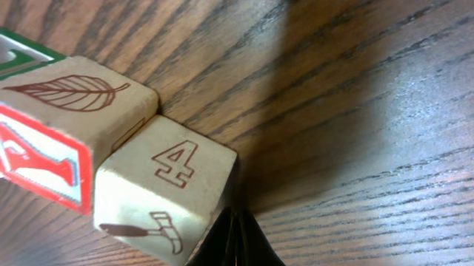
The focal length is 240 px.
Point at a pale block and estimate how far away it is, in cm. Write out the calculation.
Position in the image: (161, 176)
Edge pixels: (106, 160), (212, 213)
Size in pixels = √((212 - 106)² + (213 - 160)²) = 119 px
Actual size ≈ 2.9 cm
Depth = focal length · actual size / size in pixels = 240 · 2.9 / 119 = 5.8 cm
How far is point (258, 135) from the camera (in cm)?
7.7
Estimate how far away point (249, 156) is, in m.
0.082
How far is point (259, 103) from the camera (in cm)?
7.1
